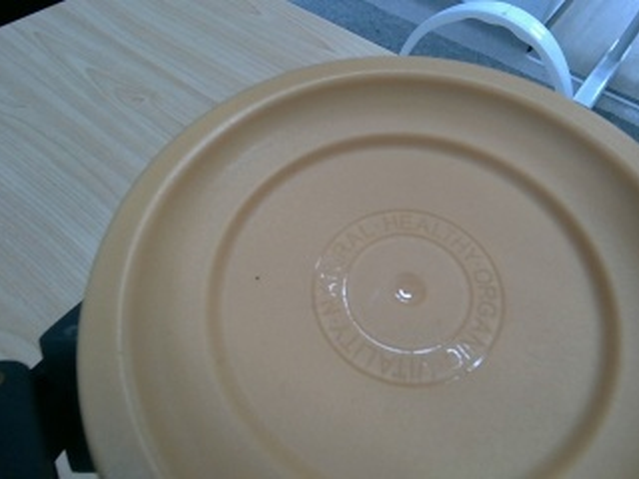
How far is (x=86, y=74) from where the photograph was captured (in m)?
0.37

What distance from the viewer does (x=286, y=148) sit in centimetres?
9.1

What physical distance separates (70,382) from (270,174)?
0.05 m

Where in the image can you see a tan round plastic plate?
(408, 290)

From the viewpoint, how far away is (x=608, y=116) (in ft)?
4.93

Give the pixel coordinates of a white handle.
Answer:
[502,20]

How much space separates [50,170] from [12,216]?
42 mm

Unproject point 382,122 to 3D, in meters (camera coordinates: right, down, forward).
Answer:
(0.014, -0.025, 0.094)

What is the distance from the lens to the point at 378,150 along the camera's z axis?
0.308 ft

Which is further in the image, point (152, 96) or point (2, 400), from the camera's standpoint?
point (152, 96)

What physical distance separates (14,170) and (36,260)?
8.2 cm

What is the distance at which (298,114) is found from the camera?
0.300 ft

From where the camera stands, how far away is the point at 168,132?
339 mm

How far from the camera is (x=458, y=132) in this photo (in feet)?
0.30

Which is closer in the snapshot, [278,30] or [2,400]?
[2,400]

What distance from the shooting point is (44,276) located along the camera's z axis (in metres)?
0.27

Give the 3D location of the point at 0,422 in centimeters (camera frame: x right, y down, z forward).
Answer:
(-4.0, 2.3, 5.6)

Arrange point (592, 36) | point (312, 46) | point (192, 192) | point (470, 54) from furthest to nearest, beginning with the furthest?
point (592, 36) > point (470, 54) > point (312, 46) > point (192, 192)
